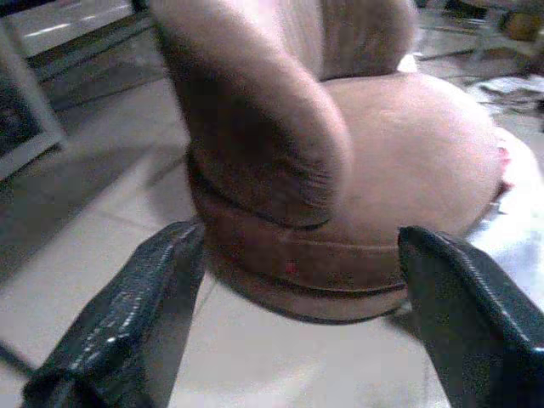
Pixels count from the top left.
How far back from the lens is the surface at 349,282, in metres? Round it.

0.65

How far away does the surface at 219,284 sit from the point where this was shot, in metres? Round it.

0.92

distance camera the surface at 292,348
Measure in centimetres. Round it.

81

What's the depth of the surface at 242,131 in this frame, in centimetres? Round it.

51

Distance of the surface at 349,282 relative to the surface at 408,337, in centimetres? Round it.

31

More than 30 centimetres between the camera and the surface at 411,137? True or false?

true

